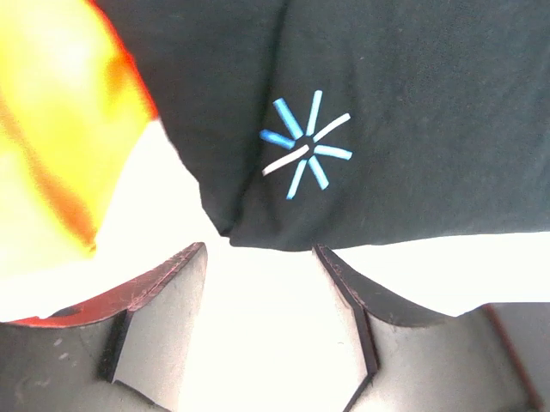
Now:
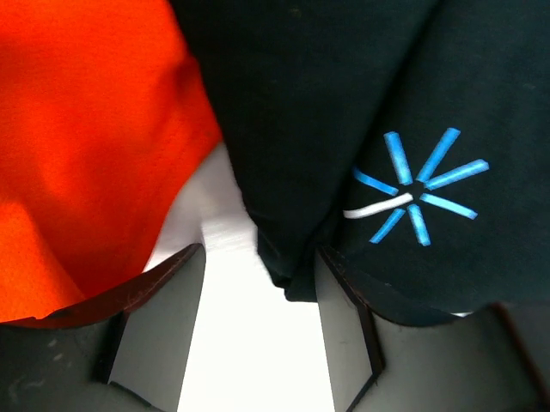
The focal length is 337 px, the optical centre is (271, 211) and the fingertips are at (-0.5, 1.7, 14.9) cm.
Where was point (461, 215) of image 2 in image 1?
[342, 159]
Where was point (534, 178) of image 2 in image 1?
[382, 123]
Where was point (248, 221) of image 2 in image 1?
[187, 173]
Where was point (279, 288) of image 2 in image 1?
[225, 237]
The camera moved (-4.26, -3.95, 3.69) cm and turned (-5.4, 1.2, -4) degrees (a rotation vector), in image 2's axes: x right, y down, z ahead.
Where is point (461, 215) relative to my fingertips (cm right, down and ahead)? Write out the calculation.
Match in image 1: (342, 159)
Lens distortion: small
Corrected for the turn = (342, 159) rotated by (5.4, -1.2, 4) degrees = (341, 131)
Shift in x = 341 − 461 = -120 px
Pixels from centre = 341 − 271 = 70 px
Depth = (focal length × move right − pixels from centre × move ahead) ÷ shift = (337 × (-4.26) − 70 × 3.69) ÷ (-120) = (-1435.62 − 258.3) ÷ (-120) = -1693.92 ÷ (-120) = 14.1 cm
Right of the camera = (x − centre x) × depth ÷ focal length = (461 − 271) × 14.1 ÷ 337 = 7.9 cm
Down from the camera = (y − centre y) × depth ÷ focal length = (215 − 211) × 14.1 ÷ 337 = 0.2 cm
Offset = (right, down, depth) − fingertips = (7.9, 0.2, 14.1) − (-0.5, 1.7, 14.9) = (8.4, -1.5, -0.8) cm
Between the fingers? no
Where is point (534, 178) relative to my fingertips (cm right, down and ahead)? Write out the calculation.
Match in image 1: (382, 123)
Lens distortion: small
Corrected for the turn = (382, 123) rotated by (5.4, -1.2, 4) degrees = (384, 97)
Shift in x = 384 − 534 = -150 px
Pixels from centre = 384 − 271 = 113 px
Depth = (focal length × move right − pixels from centre × move ahead) ÷ shift = (337 × (-4.26) − 113 × 3.69) ÷ (-150) = (-1435.62 − 416.97) ÷ (-150) = -1852.59 ÷ (-150) = 12.4 cm
Right of the camera = (x − centre x) × depth ÷ focal length = (534 − 271) × 12.4 ÷ 337 = 9.7 cm
Down from the camera = (y − centre y) × depth ÷ focal length = (178 − 211) × 12.4 ÷ 337 = -1.2 cm
Offset = (right, down, depth) − fingertips = (9.7, -1.2, 12.4) − (-0.5, 1.7, 14.9) = (10.2, -2.9, -2.5) cm
Between the fingers? no
